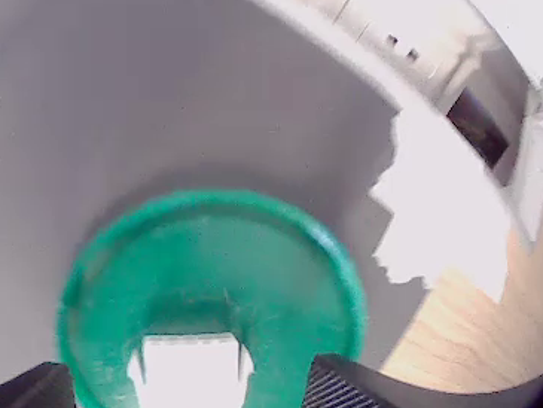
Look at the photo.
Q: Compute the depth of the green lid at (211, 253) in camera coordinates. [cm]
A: 10.5 centimetres
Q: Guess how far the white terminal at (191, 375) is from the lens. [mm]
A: 95 millimetres
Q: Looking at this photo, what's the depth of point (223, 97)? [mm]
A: 106 millimetres
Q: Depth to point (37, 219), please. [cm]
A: 9.4 centimetres
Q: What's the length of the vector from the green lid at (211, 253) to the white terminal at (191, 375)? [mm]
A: 33 millimetres
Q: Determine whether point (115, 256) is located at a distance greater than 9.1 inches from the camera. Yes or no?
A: no
